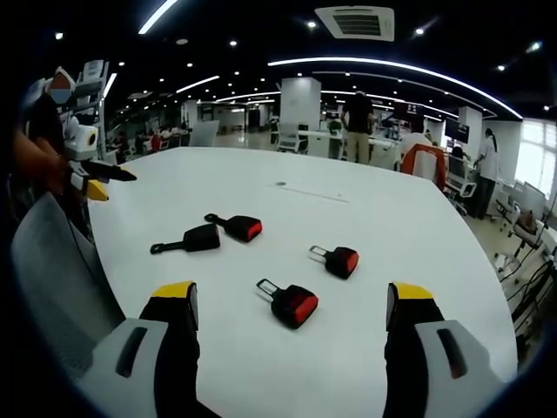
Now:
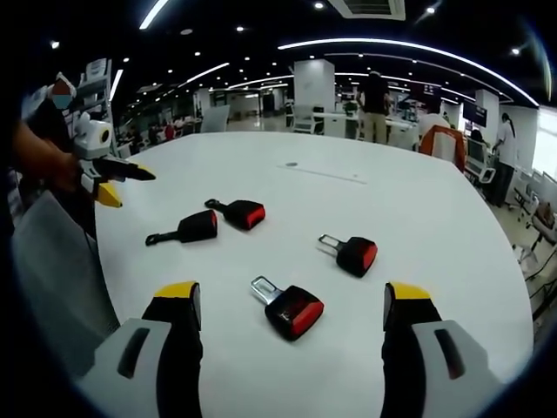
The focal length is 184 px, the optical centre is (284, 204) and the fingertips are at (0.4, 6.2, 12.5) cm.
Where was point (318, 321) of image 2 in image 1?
[315, 313]
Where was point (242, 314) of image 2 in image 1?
[247, 311]
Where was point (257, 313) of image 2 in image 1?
[262, 308]
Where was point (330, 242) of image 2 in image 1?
[319, 252]
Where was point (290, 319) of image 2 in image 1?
[293, 310]
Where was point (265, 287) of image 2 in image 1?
[269, 288]
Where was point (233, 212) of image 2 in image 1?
[233, 226]
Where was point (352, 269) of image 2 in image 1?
[338, 273]
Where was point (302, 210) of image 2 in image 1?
[293, 225]
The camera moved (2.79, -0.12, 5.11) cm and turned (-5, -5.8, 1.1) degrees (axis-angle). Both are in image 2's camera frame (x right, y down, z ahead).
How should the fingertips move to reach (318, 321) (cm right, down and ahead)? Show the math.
In image 1: (315, 313)
Lens distortion: large, but it has little effect on this depth
With the camera's turn undone = (315, 313) rotated by (5, 5.8, -1.1) degrees = (335, 294)
Shift in y = 294 − 321 = -27 px
Pixels from centre = 294 − 204 = 90 px
Depth = (focal length × move down − pixels from centre × move ahead) ÷ shift = (184 × (-0.12) − 90 × 5.11) ÷ (-27) = (-22.08 − 459.9) ÷ (-27) = -481.98 ÷ (-27) = 17.9 cm
Right of the camera ≈ 4.0 cm
Down from the camera ≈ 13.5 cm
Offset = (right, down, depth) − fingertips = (4.0, 13.5, 17.9) − (0.4, 6.2, 12.5) = (3.6, 7.3, 5.4) cm
Would closing now pinch that exact spot? no
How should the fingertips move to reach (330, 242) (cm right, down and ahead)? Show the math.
In image 1: (319, 252)
Lens distortion: small
With the camera's turn undone = (319, 252) rotated by (5, 5.8, -1.1) degrees = (339, 235)
Shift in x = 339 − 330 = 9 px, too small to triangulate
Depth ≈ 28.0 cm
Right of the camera ≈ 7.2 cm
Down from the camera ≈ 6.0 cm
Offset = (right, down, depth) − fingertips = (7.2, 6.0, 28.0) − (0.4, 6.2, 12.5) = (6.8, -0.2, 15.5) cm
Would closing now pinch that exact spot? no
